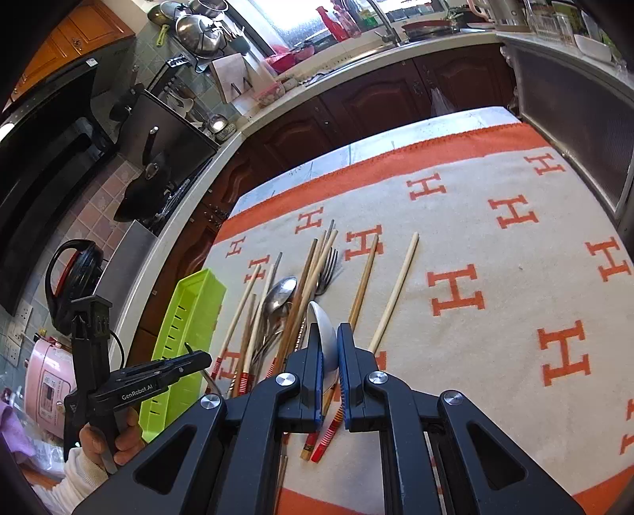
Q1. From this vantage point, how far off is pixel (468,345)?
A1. Around 6.3in

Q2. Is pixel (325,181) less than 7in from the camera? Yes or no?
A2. No

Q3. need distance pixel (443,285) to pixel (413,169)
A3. Around 7.4in

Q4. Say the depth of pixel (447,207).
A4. Around 9.5in

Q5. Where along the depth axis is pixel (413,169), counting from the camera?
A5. Around 12.0in

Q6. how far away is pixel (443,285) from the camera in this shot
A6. Around 7.8in

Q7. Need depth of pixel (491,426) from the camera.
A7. Around 1.8in

